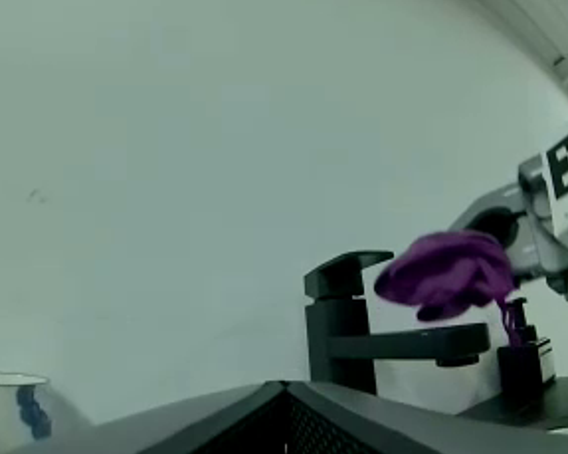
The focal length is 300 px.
Tell me the distance from the viewpoint to the cloth at (448, 270). In m, please. Return JSON.
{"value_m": 0.207}
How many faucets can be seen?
One
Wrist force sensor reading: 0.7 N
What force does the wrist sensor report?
0.7 N
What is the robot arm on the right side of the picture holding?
A purple cloth
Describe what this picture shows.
A robot arm on the right holds a crumpled purple cloth near a black faucet in front of a pale wall, with a dark pump bottle behind it and part of a cup-like container at the lower left.
How far is it from the cloth at (448, 270) over to the spot at pixel (341, 449)? In m, please. Return JSON.
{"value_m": 0.176}
